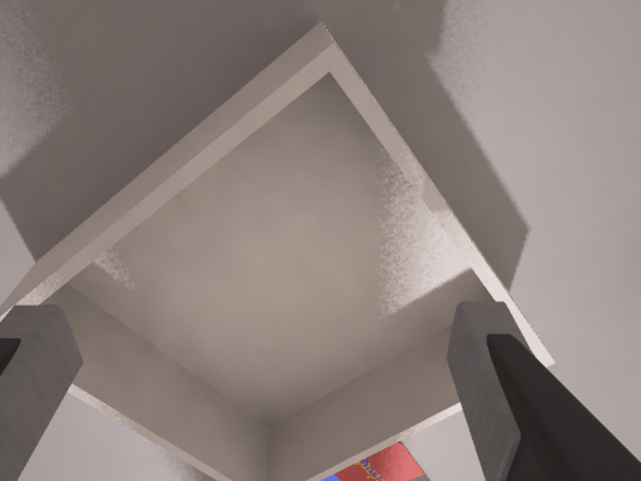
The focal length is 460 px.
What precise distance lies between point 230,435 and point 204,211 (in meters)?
0.081

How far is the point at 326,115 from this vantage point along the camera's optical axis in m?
0.115

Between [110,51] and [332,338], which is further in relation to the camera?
[332,338]

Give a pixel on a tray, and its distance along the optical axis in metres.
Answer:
(273, 283), 0.141 metres

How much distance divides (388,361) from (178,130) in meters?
0.102

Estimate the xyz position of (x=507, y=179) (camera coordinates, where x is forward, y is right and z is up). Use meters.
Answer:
(0.131, 0.053, 0.017)

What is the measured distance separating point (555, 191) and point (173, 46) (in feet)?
0.362

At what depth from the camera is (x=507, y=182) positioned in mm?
132

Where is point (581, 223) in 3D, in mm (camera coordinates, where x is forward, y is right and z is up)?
(141, 80, 5)

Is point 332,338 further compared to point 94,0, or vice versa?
point 332,338

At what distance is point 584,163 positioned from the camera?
5.12 inches

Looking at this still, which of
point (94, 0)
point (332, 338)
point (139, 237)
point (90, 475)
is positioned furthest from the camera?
point (90, 475)

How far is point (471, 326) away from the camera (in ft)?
0.250

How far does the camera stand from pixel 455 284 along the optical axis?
0.146 m

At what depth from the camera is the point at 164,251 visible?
0.132 m

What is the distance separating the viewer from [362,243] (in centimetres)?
13.6

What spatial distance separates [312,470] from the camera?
0.492 feet

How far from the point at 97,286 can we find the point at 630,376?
0.646 ft
